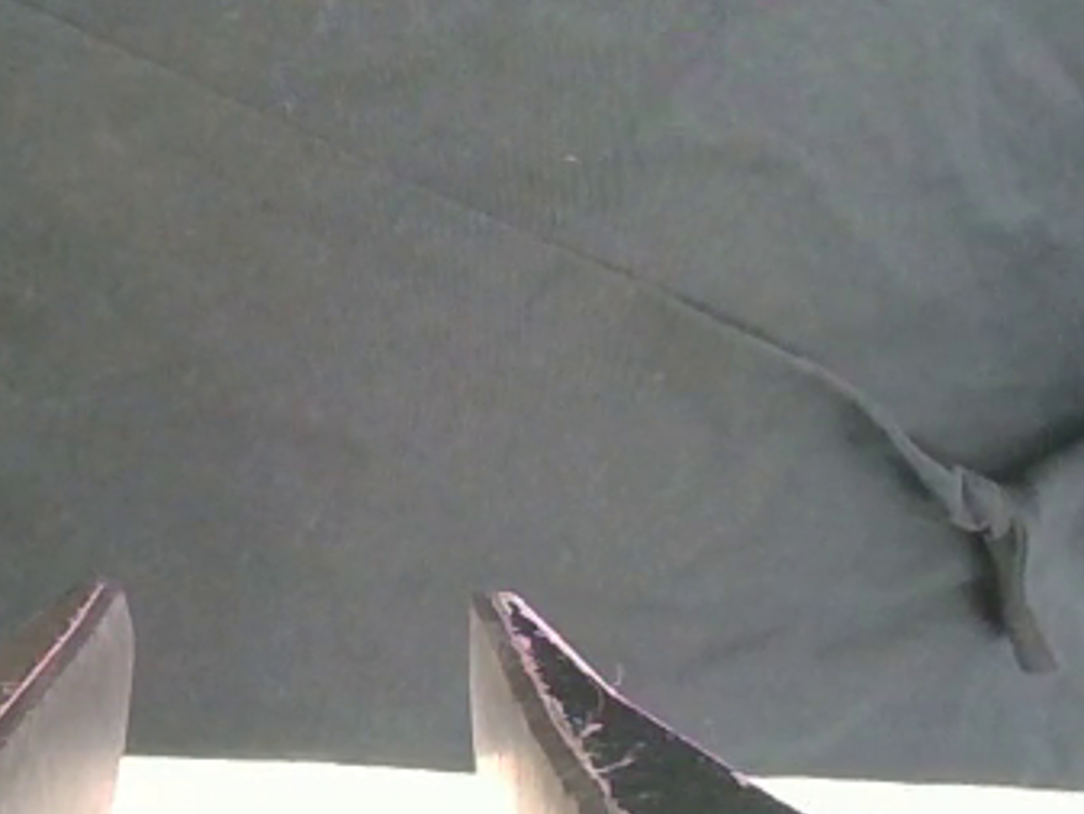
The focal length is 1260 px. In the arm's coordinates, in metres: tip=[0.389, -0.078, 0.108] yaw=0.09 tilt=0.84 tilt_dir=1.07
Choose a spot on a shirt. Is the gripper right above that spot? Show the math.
Shirt: at (281, 201)
Where the gripper would land: (33, 455)
Gap right in the picture ≈ 0.052 m
Gap up in the picture ≈ 0.045 m
Picture right, in the arm's axes = (cos(yaw), sin(yaw)) = (cos(0.09), sin(0.09)) = (0.996, 0.090)
Picture up, in the arm's axes = (-sin(yaw), cos(yaw)) = (-0.090, 0.996)
Move = gap right × picture right + gap up × picture up = 0.052 × (0.996, 0.090) + 0.045 × (-0.090, 0.996) = (0.048, 0.049) m
Goal = tip + move = (0.389, -0.078) + (0.048, 0.049) = (0.437, -0.029) m
Length of the move = √(0.048² + 0.049²) = 0.069 m
Lined up (within 0.02 m)? 0.069 ≥ 0.02, so no
